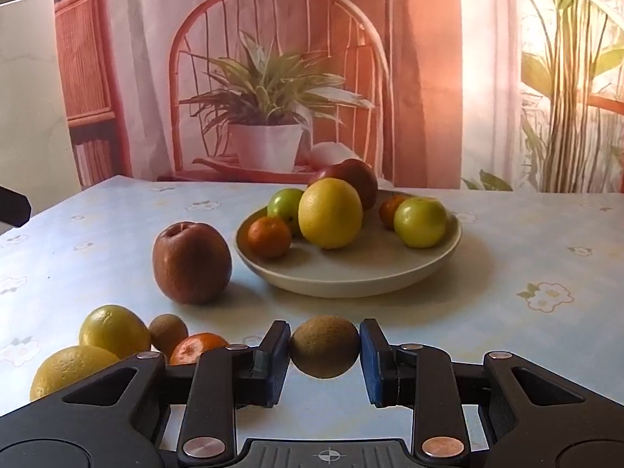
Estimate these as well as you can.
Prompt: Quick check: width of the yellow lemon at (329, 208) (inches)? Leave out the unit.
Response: 2.1

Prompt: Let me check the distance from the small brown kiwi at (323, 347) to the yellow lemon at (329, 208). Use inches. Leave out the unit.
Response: 8.4

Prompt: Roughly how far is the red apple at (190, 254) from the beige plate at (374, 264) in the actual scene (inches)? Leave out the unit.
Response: 5.8

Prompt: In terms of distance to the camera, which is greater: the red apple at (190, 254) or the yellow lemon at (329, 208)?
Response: yellow lemon

